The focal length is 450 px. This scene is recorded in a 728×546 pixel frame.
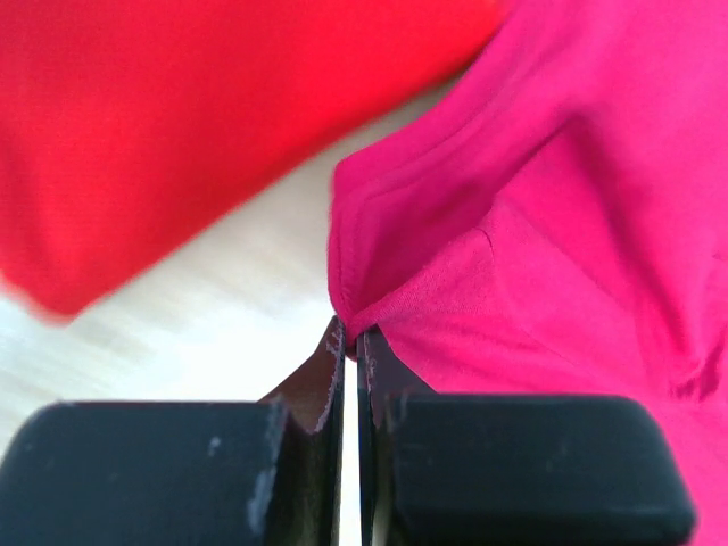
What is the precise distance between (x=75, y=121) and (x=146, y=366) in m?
0.12

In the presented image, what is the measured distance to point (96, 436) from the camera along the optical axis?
0.106 ft

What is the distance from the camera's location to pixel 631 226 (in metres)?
0.21

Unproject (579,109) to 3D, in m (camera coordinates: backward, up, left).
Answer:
(-0.194, 0.073, -0.094)

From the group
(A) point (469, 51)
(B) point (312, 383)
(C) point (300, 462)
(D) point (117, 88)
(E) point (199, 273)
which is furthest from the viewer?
(E) point (199, 273)

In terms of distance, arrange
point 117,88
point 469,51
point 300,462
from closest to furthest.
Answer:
point 300,462 → point 117,88 → point 469,51

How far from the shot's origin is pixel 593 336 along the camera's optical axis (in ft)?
0.72

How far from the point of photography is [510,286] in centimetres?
20.4

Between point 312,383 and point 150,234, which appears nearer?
point 312,383

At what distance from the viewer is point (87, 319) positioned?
219 millimetres

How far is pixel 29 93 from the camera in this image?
17.3cm

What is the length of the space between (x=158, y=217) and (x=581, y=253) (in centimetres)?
19.7

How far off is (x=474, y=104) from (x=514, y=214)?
0.05 meters

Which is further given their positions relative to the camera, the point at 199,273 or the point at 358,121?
the point at 199,273

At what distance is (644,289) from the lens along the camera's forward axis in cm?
22.1

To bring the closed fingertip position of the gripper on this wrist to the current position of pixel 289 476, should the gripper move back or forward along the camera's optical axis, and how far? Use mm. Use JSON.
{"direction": "back", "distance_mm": 109}

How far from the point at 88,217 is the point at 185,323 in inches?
2.79

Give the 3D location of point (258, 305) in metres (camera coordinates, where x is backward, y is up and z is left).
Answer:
(-0.237, -0.016, 0.056)

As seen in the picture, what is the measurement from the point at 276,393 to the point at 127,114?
0.485 feet

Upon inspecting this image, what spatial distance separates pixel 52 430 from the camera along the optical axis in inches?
1.29

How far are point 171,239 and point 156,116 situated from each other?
5.3 centimetres

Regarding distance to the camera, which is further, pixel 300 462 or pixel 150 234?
pixel 150 234

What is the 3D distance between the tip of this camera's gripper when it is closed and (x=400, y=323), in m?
0.04

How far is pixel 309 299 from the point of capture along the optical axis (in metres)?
0.24

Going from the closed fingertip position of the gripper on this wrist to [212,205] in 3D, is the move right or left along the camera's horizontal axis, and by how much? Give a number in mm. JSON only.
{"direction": "left", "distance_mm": 65}

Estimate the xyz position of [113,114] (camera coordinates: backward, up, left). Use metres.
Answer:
(-0.177, 0.064, 0.101)

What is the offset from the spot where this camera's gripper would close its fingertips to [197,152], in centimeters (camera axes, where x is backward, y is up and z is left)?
(-3.6, 6.9, 6.7)
